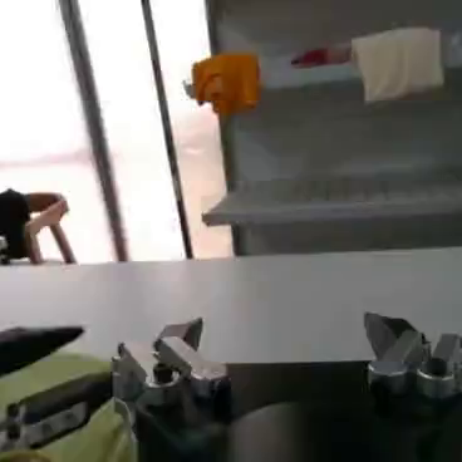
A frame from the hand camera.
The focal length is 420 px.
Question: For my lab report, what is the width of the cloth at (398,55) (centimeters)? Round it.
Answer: 19 centimeters

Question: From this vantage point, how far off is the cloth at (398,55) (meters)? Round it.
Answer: 1.01 meters

